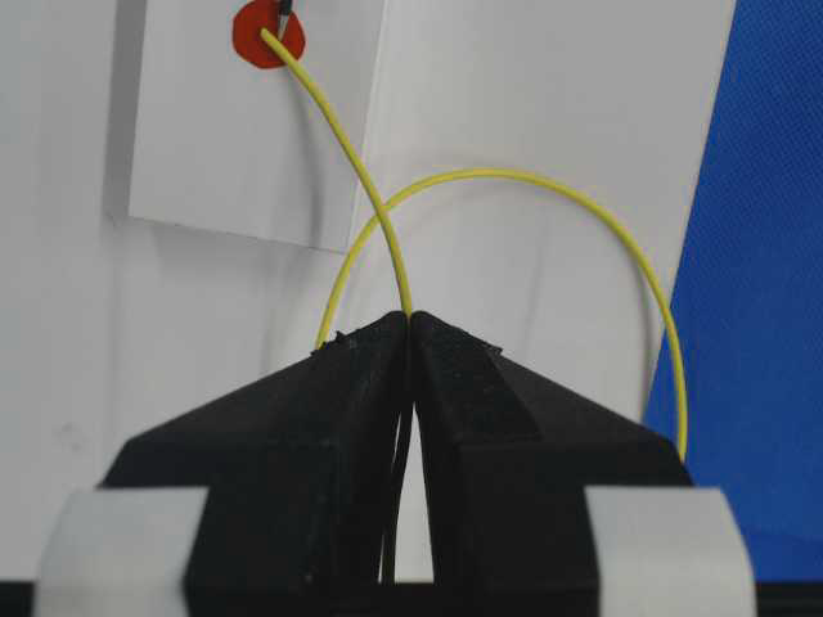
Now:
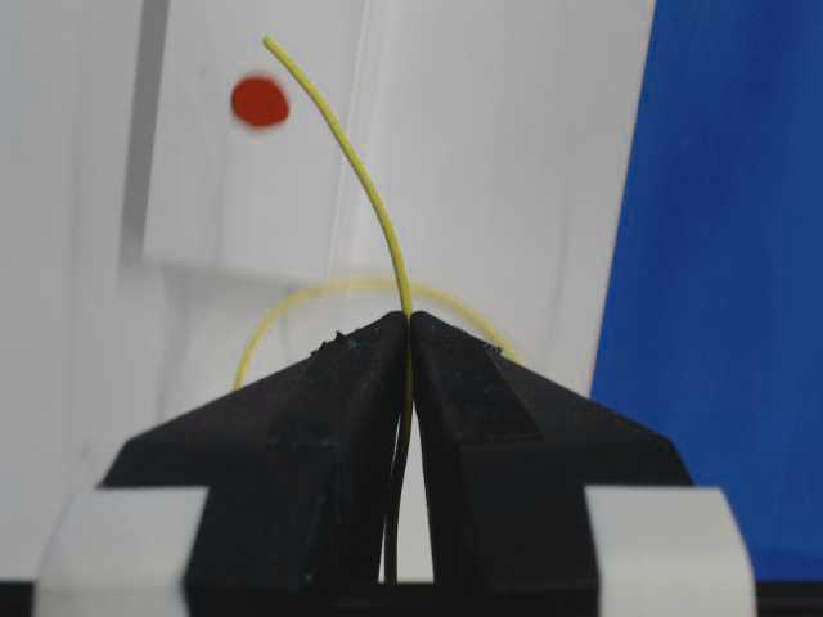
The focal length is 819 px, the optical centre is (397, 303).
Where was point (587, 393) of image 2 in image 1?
[649, 380]
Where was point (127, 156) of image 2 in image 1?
[110, 92]
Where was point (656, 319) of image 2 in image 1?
[732, 294]
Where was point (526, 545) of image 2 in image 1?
on the gripper
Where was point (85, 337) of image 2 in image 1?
[64, 307]
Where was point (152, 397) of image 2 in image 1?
[143, 378]
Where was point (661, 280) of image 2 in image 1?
[741, 249]
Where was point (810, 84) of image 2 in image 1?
out of view
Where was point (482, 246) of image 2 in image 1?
[533, 206]
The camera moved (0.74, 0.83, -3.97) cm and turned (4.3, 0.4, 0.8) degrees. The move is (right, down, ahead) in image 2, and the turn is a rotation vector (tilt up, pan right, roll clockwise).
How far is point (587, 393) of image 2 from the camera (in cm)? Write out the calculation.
Match in image 1: (649, 380)
Lens distortion: small
With the camera's turn undone = (649, 380) rotated by (-4.3, -0.4, -0.8) degrees = (647, 439)
Shift in x = 647 - 587 = 60 px
Pixels from centre = 647 - 397 = 250 px
Depth = (focal length * move right - pixels from centre * move ahead) / shift = (819 * 0.74 - 250 * (-3.97)) / 60 = (606.06 - (-992.5)) / 60 = 1598.56 / 60 = 26.6 cm
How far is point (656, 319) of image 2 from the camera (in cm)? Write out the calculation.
Match in image 1: (732, 294)
Lens distortion: small
With the camera's turn undone = (732, 294) rotated by (-4.3, -0.4, -0.8) degrees = (726, 351)
Shift in x = 726 - 656 = 70 px
Pixels from centre = 726 - 397 = 329 px
Depth = (focal length * move right - pixels from centre * move ahead) / shift = (819 * 0.74 - 329 * (-3.97)) / 70 = (606.06 - (-1306.13)) / 70 = 1912.19 / 70 = 27.3 cm
